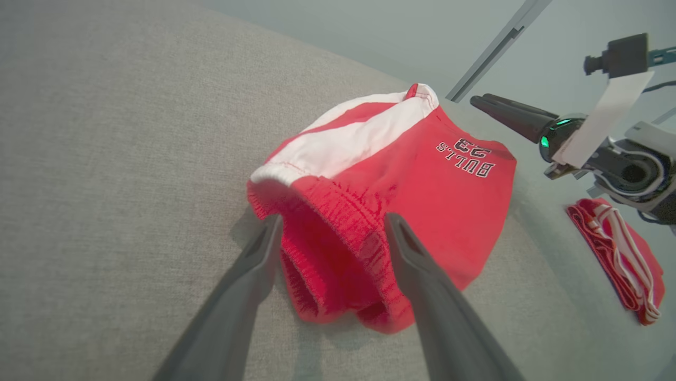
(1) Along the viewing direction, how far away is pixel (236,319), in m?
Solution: 0.065 metres
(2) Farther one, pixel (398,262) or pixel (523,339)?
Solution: pixel (523,339)
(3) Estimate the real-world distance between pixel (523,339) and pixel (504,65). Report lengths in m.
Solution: 0.857 metres
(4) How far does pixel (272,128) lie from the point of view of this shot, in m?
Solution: 0.211 metres
